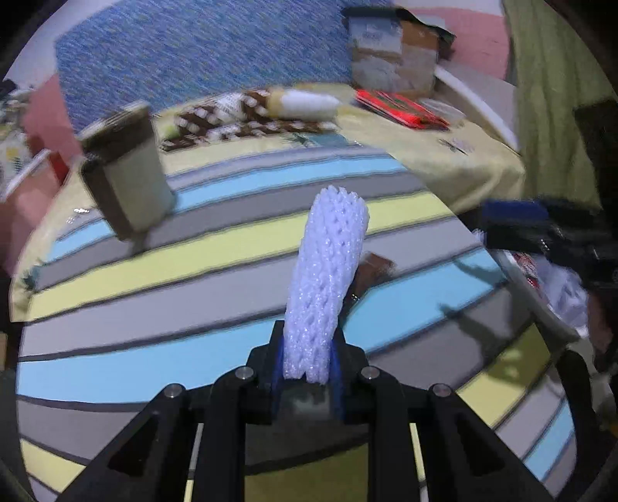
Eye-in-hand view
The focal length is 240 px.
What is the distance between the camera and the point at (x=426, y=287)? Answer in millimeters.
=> 190 mm
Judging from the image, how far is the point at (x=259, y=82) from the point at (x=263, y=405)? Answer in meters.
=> 1.392 m
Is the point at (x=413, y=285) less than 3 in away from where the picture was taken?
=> Nope
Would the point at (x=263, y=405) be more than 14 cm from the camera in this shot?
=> Nope
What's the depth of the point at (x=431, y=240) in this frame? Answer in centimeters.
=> 22.6 cm
